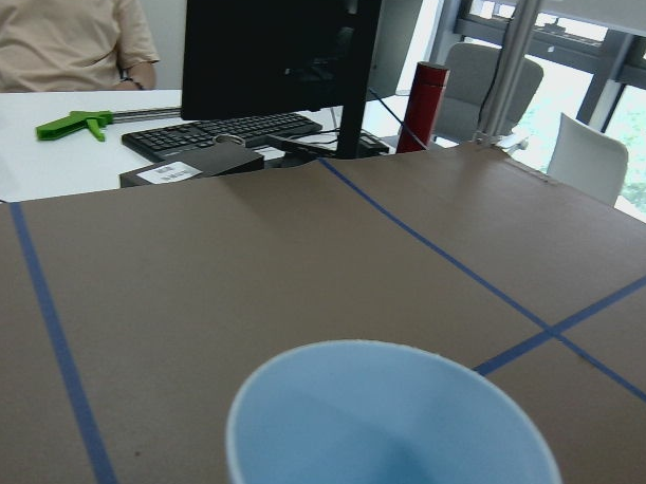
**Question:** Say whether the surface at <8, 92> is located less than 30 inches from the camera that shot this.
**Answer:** no

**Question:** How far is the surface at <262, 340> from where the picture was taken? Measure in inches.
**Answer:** 15.8 inches

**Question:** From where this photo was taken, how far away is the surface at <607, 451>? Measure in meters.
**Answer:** 0.364 meters

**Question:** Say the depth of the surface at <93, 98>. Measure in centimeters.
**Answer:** 108.8 centimeters

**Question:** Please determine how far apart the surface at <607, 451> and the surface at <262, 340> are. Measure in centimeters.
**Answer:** 27.4 centimeters

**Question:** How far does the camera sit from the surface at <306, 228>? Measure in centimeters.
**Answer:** 56.4 centimeters

